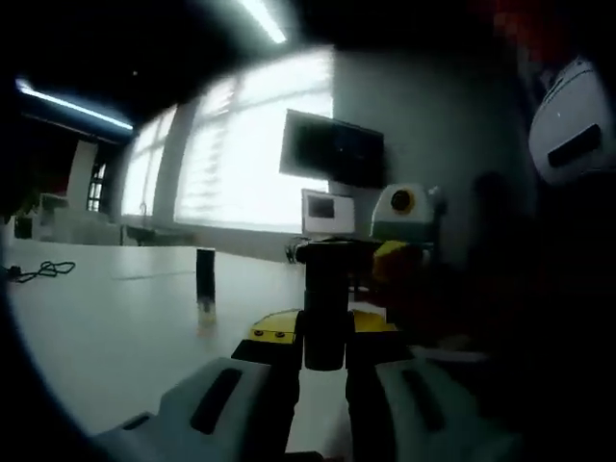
- Is the surface at (330,222) in excess of 2 meters from the lens? Yes or no?
- No
- depth from camera for the surface at (296,233)
- Along the camera's viewing axis, the surface at (296,233) is 1.38 meters out.
- Could you estimate how far the surface at (255,193) is from the camera?
- The depth of the surface at (255,193) is 1.53 meters.
- At what distance from the camera does the surface at (363,101) appear?
- The estimated depth of the surface at (363,101) from the camera is 1.27 meters.
- Check if the surface at (288,294) is closer to camera than the surface at (271,76). Yes or no?
- Yes
